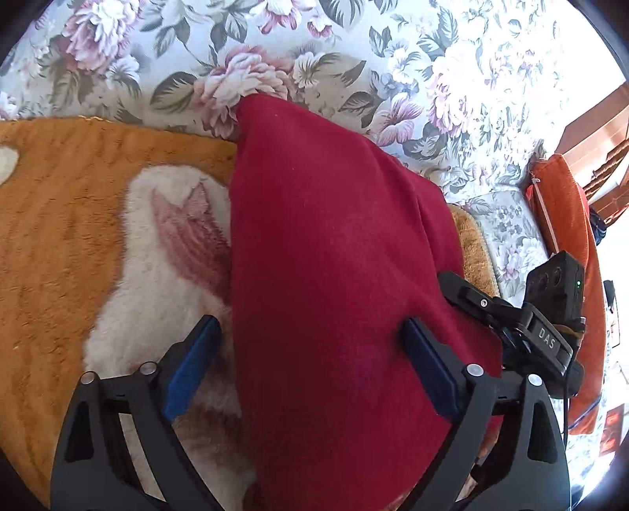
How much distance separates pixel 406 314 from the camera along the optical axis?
110 mm

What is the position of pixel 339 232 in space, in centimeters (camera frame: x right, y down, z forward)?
(1.3, -1.1, 10.8)

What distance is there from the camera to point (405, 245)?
130 mm

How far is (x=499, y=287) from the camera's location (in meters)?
0.29

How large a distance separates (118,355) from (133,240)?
6.6 centimetres

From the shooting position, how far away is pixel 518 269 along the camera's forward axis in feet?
0.98

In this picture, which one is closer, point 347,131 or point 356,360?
point 356,360

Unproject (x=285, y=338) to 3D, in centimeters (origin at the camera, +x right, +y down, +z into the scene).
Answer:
(-1.0, 3.2, 9.2)

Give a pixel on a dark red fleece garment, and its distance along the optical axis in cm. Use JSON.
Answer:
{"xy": [337, 275], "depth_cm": 10.0}

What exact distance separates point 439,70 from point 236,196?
0.27 meters

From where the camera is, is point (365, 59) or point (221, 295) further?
point (365, 59)

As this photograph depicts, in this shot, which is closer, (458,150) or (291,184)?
(291,184)

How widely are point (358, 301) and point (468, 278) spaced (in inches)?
11.58

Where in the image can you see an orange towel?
(566, 204)

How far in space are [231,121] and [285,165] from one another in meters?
0.11

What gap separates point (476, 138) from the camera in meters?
0.26

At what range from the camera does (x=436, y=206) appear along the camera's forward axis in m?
0.17

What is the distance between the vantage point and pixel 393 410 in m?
0.09

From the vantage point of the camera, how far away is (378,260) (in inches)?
4.47
